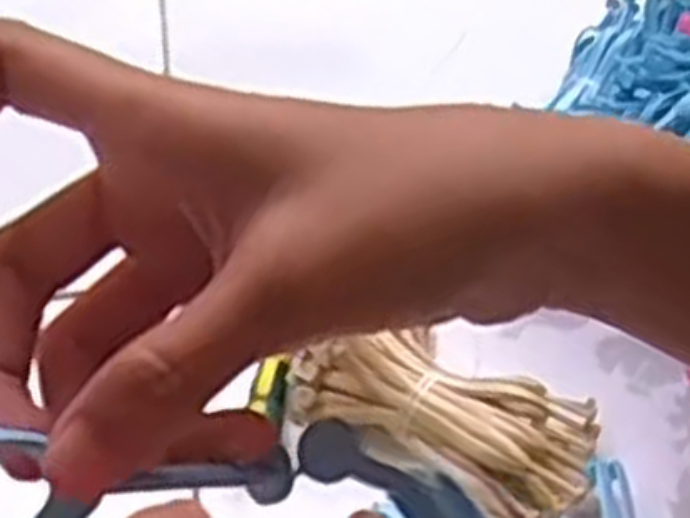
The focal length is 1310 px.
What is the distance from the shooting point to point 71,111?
256 mm

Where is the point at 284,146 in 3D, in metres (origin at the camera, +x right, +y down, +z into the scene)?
(-0.011, -0.021, 0.243)

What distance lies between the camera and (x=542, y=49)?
118.0 cm

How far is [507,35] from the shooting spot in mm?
1181

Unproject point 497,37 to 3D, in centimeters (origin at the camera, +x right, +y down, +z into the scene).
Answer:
(14.0, -20.4, 118.8)

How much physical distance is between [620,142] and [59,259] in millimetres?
113

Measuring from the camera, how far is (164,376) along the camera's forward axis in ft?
0.756

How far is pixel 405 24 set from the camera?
1.190 m

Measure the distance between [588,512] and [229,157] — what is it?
617mm

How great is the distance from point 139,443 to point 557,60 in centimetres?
99.8

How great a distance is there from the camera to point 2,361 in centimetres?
26.0

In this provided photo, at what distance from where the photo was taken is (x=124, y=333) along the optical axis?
10.88 inches

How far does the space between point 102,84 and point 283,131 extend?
35 millimetres

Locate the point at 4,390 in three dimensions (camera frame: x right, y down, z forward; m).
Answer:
(-0.062, 0.024, 0.257)

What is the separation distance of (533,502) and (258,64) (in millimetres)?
575

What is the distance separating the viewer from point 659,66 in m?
0.888

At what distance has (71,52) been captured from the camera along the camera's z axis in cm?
25.9
